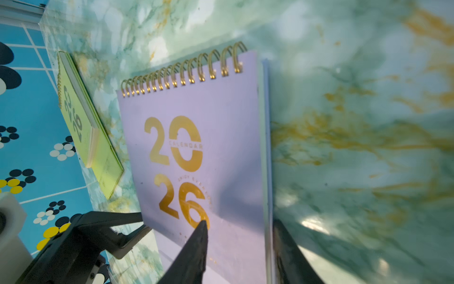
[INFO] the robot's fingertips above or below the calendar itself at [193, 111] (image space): below
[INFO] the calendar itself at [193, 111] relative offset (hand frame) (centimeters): 2.9 left / 5.7 up / 3.7 forward
